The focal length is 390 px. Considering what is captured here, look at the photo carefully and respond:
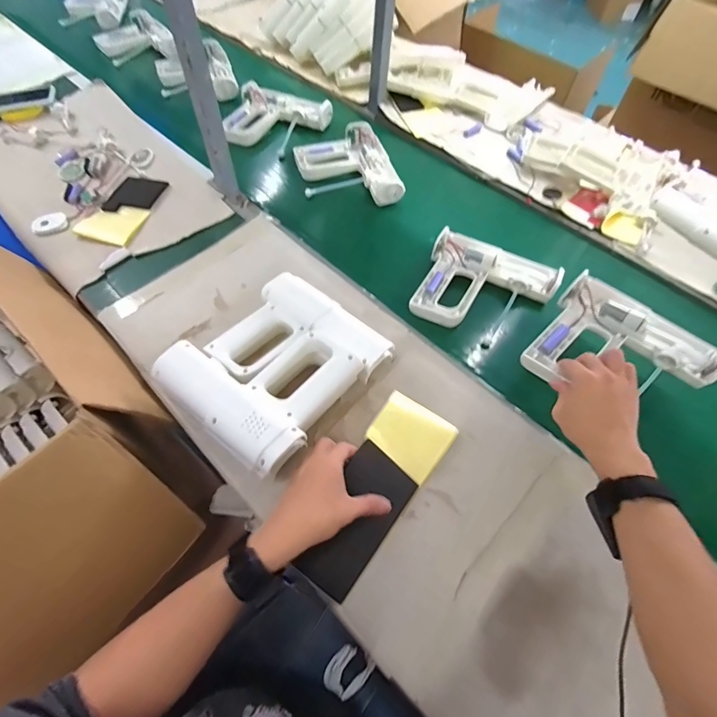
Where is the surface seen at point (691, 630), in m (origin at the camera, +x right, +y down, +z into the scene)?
(0.257, 0.210, 0.305)

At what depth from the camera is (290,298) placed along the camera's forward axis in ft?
1.923

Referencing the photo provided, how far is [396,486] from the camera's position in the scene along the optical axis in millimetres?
479

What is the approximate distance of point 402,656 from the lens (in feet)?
1.384

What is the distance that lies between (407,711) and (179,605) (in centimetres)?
35.2

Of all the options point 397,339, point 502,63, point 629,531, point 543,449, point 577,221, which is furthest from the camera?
point 502,63

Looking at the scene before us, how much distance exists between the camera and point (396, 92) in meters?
0.962

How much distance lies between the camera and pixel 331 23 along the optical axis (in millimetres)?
1003

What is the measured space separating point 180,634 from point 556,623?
37.9 centimetres

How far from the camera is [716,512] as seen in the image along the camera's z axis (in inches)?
42.13

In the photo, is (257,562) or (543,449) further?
(543,449)

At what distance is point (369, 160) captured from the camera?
822 mm

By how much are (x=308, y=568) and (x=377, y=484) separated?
119mm

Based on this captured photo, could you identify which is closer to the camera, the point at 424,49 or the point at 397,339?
the point at 397,339

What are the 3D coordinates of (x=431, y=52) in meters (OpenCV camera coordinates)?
(0.187, -0.785, 1.011)

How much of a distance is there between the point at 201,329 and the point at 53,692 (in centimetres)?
43.2

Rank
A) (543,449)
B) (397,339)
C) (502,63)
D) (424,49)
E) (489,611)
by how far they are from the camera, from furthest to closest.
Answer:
1. (502,63)
2. (424,49)
3. (397,339)
4. (543,449)
5. (489,611)

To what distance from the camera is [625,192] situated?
76.6 cm

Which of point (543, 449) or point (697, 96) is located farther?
point (697, 96)

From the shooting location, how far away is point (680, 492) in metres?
1.118

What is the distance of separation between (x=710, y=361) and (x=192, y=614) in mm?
678

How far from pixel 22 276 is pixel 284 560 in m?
0.594

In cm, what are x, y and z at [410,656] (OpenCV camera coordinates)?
(5.6, 31.8, 42.1)
